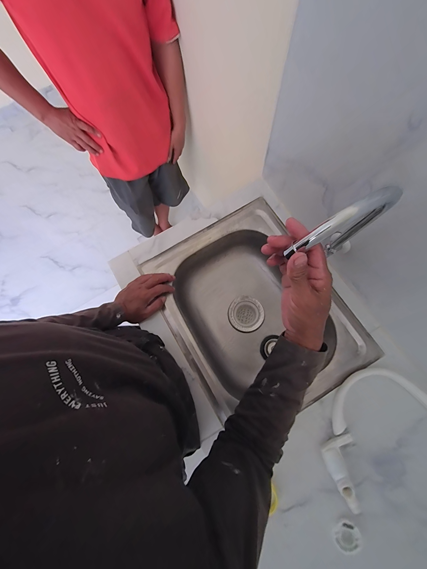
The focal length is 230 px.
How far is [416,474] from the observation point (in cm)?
46.9

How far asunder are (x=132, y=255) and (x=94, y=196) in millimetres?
1566

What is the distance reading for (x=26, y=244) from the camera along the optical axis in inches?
69.17

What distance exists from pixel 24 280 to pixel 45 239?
341mm

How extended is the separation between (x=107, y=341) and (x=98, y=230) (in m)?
1.674

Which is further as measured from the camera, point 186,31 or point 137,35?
point 186,31

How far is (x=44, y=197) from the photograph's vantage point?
1.885 meters

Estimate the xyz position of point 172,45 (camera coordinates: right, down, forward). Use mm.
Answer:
(-127, -746, 706)

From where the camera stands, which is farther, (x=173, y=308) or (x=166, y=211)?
(x=166, y=211)

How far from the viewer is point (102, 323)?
0.497 metres

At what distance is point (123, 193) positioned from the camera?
99.2cm

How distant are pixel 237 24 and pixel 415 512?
135.3 cm

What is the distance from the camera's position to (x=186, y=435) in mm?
401

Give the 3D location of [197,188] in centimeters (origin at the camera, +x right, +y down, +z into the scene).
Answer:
(-9.5, -56.8, 133.5)

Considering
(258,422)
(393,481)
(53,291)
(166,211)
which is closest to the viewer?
(258,422)

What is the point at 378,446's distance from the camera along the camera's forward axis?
1.560 ft

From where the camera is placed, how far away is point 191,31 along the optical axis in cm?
71.4

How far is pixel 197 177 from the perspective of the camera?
1288 millimetres

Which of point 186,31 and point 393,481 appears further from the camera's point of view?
point 186,31

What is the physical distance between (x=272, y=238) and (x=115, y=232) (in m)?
1.678

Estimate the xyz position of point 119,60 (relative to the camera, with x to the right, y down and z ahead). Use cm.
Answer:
(-27.0, -64.2, 65.1)

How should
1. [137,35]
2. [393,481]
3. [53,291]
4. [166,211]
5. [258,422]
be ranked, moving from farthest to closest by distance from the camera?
[53,291]
[166,211]
[137,35]
[393,481]
[258,422]

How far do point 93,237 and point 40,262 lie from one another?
1.392 ft
